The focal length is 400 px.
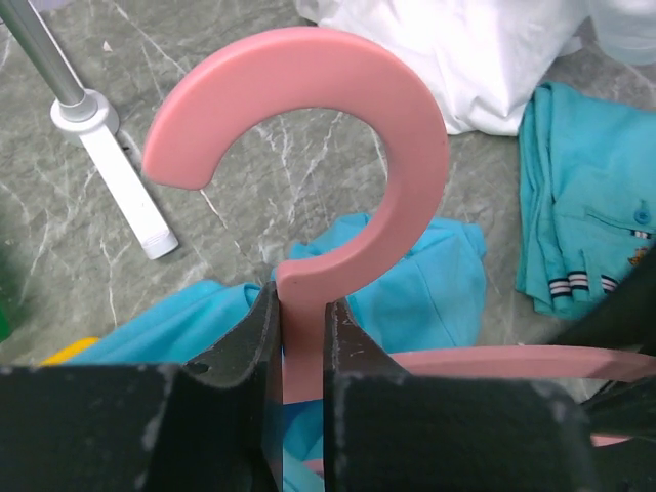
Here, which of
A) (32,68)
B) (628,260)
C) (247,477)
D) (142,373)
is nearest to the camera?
(142,373)

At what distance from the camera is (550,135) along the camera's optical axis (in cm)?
43.2

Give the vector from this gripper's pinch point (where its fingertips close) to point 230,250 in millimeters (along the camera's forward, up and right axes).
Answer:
(246, 16, -89)

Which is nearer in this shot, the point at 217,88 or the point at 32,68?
the point at 217,88

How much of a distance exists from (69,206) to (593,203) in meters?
0.534

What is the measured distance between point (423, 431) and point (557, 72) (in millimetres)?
621

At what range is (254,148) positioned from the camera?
43.9 cm

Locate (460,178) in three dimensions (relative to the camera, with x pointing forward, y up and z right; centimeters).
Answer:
(44.7, 7.8, 15.0)

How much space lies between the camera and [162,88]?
0.458 m

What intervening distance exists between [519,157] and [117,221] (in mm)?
444

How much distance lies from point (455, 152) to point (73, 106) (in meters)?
0.404

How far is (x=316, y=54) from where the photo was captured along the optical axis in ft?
0.259

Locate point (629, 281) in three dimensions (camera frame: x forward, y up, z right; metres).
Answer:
(0.185, -0.015, 0.141)

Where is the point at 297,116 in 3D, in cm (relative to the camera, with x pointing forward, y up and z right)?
(45.9, 15.1, -3.3)

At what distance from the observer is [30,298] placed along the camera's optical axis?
14.31 inches

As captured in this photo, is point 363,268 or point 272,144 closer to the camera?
point 363,268

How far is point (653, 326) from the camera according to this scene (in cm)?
18.4

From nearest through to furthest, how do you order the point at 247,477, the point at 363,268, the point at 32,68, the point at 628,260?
the point at 247,477, the point at 363,268, the point at 628,260, the point at 32,68

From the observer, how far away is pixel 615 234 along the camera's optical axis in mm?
405

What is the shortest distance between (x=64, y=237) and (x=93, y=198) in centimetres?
4.7

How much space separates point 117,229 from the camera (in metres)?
0.394

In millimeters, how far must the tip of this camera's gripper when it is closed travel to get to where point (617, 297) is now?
148

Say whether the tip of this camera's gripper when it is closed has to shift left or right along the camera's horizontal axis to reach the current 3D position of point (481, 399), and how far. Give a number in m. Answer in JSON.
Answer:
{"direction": "right", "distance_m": 0.018}

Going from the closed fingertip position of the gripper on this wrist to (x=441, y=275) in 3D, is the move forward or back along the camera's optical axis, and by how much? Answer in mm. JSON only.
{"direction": "forward", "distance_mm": 167}

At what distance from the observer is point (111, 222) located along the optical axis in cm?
39.5

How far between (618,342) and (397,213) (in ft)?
0.515

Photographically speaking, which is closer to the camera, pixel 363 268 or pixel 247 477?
pixel 247 477
